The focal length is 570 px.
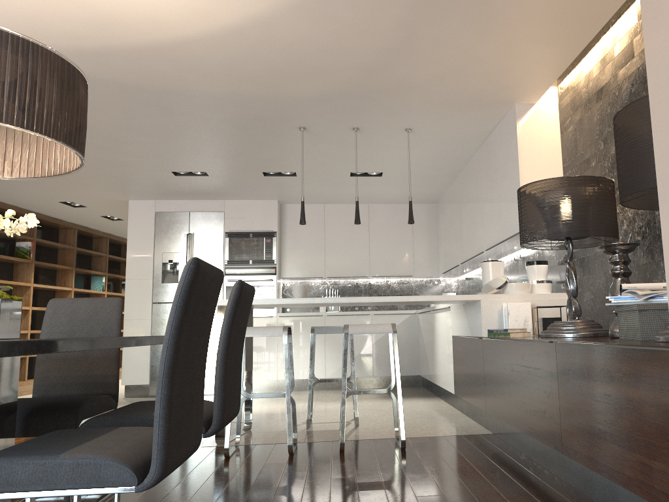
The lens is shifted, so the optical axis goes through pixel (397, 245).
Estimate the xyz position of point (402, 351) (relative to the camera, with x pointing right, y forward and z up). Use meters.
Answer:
(0.06, 7.54, -1.40)

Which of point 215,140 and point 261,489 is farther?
point 215,140

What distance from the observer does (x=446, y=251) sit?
7.45 meters

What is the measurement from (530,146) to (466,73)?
0.87m

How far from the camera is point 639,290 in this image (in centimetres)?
256

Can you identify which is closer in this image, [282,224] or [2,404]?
[2,404]

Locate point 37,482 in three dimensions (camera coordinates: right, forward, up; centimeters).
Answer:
(-84, 134, -55)

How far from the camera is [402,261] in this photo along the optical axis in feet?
26.2

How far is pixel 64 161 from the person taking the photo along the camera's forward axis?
216 cm

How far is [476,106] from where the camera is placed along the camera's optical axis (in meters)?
4.58

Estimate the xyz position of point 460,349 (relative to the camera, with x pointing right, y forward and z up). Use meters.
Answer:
(0.54, 5.01, -0.91)

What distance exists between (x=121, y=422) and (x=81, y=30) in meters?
2.40

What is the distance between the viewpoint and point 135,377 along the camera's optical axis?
282 inches

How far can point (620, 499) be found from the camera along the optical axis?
2.26 m

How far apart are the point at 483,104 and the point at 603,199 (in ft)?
5.05

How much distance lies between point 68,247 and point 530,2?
8.16 meters

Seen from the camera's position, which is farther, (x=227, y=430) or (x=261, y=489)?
(x=227, y=430)

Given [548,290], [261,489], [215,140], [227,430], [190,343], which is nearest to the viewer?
[190,343]

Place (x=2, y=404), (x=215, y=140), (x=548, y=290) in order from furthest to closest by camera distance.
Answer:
(x=215, y=140) > (x=548, y=290) > (x=2, y=404)

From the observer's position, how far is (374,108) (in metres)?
4.58

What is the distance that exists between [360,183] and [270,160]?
4.39 feet

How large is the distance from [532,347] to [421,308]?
5.12m

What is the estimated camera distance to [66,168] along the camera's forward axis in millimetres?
2266
